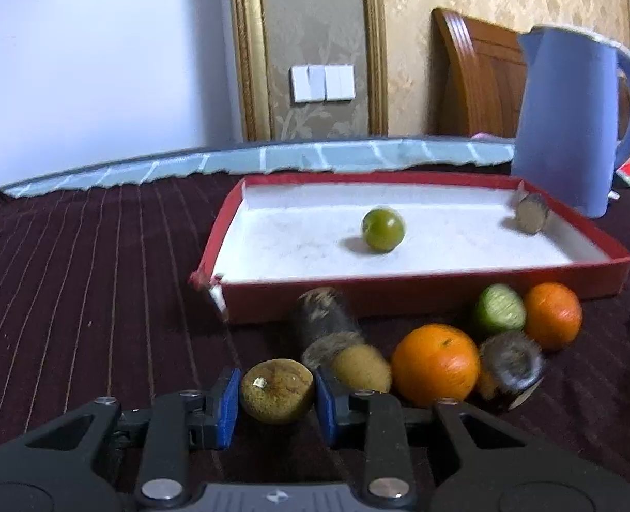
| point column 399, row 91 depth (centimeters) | 106.8 |
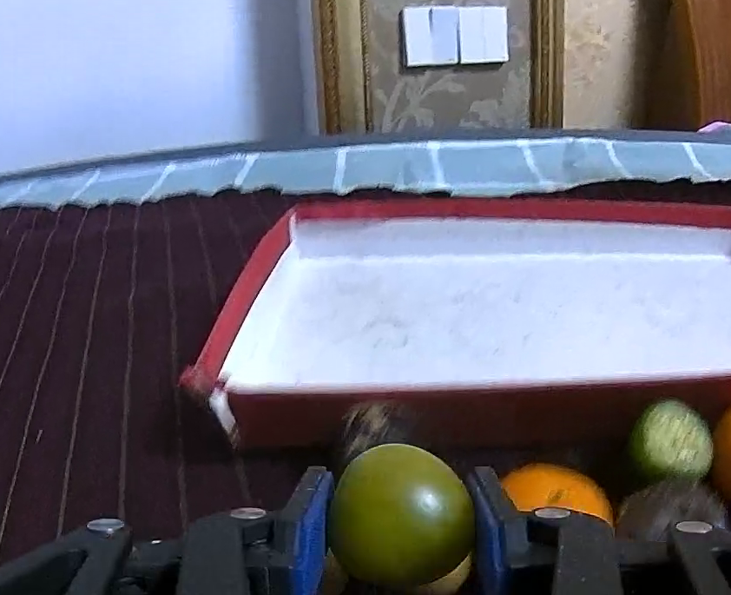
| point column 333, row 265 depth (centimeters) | 39.3 |
